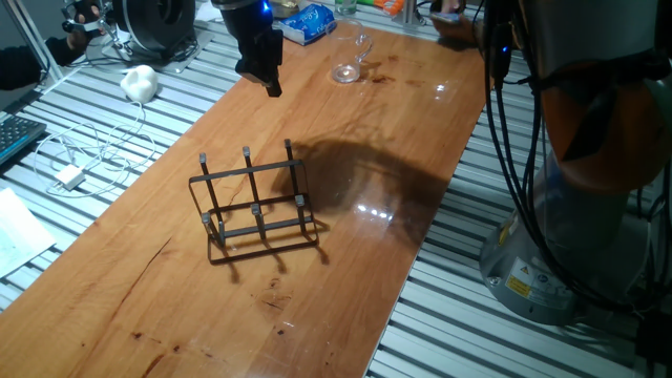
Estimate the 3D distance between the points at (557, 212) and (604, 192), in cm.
15.8
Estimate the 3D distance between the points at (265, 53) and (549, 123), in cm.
45.0
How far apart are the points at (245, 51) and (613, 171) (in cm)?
53.4
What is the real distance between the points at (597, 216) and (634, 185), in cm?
16.4
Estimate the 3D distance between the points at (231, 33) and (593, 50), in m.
0.506
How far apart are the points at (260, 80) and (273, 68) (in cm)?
4.8
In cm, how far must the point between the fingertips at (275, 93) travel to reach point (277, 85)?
1.7
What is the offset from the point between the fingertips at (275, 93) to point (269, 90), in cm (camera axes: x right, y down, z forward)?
-0.8, 0.0, -2.5
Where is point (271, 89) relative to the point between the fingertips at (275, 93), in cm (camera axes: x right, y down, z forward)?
-0.4, -0.2, -2.7
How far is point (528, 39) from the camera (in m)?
0.524
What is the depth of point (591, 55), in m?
0.469
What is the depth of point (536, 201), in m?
0.686
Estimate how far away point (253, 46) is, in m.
0.752
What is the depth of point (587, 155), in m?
0.499
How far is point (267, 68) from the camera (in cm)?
78.8
